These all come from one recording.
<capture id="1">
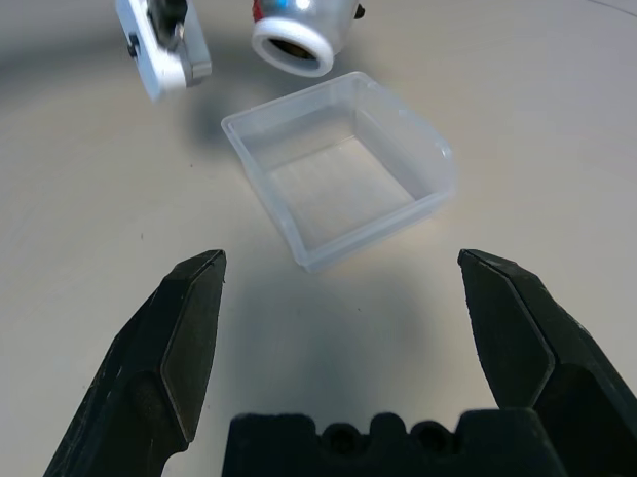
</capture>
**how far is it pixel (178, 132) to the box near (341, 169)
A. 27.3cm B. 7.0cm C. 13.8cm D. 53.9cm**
C

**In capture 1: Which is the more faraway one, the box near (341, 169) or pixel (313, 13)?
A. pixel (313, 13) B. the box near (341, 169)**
B

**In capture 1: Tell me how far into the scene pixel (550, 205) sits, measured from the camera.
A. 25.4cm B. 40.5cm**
A

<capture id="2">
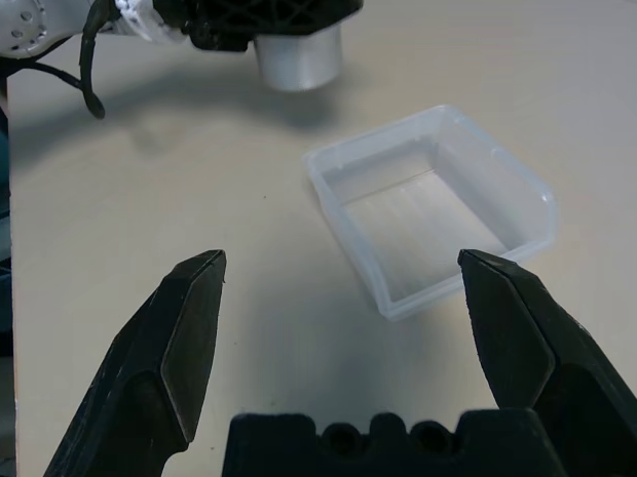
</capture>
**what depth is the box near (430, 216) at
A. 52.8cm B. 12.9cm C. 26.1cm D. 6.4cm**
C

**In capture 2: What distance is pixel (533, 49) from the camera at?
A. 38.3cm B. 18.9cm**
A

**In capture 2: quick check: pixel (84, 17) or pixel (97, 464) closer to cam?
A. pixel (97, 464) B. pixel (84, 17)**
A

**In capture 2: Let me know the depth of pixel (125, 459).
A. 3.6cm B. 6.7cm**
B

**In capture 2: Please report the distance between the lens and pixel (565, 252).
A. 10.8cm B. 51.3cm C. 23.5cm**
C

